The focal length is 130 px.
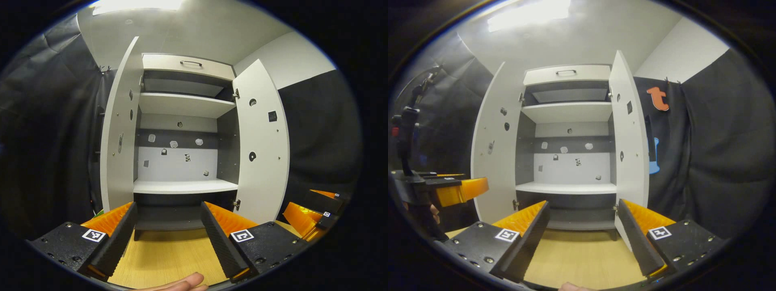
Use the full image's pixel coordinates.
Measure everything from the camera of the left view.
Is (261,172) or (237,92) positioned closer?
(261,172)

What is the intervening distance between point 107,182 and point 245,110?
55.2cm

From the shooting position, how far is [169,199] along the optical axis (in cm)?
69.2

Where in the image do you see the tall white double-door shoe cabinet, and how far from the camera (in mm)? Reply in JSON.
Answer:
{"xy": [185, 121], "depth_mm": 770}

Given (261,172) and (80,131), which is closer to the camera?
(261,172)

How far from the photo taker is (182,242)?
0.45 metres

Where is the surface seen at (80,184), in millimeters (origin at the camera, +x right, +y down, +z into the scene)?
(-728, 302, 567)

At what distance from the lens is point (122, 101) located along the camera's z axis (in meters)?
0.26

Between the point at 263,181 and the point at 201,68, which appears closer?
the point at 263,181

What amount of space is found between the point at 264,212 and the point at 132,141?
1.803 ft

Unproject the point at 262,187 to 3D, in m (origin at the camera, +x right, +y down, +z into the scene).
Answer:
(0.251, 0.162, 0.393)

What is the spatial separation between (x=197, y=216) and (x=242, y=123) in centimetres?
55.8

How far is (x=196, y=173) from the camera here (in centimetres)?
75.4

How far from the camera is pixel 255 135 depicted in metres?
0.46

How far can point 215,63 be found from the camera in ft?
1.85

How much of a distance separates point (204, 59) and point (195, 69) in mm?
126

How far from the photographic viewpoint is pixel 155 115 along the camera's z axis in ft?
2.38

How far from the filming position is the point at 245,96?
0.49m
